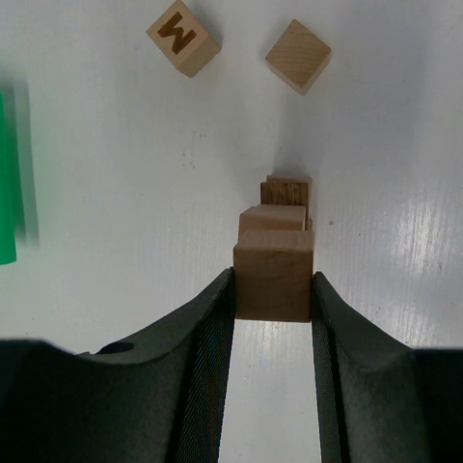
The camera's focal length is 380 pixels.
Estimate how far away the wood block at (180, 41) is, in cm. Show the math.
Actual size ~ 2.9 cm
Edge pixels: (165, 55), (200, 24)
Size in the image = sqrt((200 - 165)**2 + (55 - 24)**2) = 47 px
Distance = focal length * actual size / size in the image = 380 * 2.9 / 47 = 23.4 cm
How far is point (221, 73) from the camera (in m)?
0.262
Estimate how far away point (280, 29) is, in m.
0.254
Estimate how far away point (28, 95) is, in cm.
27.4
